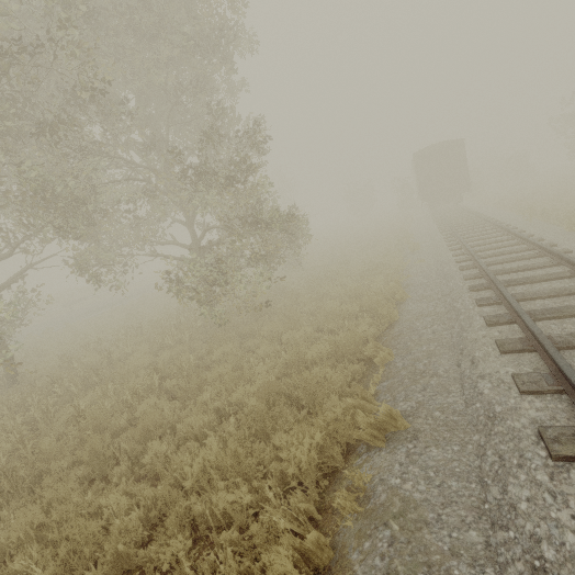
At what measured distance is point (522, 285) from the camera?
720 centimetres

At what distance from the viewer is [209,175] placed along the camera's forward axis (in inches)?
360

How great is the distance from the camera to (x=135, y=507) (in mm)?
4224

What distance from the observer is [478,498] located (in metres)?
2.93

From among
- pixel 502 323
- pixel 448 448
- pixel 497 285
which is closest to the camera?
pixel 448 448

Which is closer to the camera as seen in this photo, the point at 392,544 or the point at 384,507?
the point at 392,544

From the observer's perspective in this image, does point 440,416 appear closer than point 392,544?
No

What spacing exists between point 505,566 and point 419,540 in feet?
1.90

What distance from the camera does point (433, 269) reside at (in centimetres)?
1109

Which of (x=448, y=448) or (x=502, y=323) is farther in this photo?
(x=502, y=323)

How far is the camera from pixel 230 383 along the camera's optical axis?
650 cm

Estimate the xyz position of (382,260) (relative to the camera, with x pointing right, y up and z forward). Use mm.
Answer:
(3964, 1109, 14710)

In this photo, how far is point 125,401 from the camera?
773cm

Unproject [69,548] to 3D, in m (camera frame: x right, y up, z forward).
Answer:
(-2.27, -2.72, 3.60)

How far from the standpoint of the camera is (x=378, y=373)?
599 centimetres

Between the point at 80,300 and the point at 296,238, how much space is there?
2485 cm

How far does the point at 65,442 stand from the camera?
257 inches

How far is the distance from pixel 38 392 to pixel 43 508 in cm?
499

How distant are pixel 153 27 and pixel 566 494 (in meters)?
13.2

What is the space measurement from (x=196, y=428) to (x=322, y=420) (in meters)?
2.32

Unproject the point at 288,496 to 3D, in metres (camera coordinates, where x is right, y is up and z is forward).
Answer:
(0.01, -2.33, 3.86)

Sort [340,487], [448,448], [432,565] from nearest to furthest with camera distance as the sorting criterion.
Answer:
[432,565] < [448,448] < [340,487]

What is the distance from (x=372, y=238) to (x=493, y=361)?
20455 millimetres
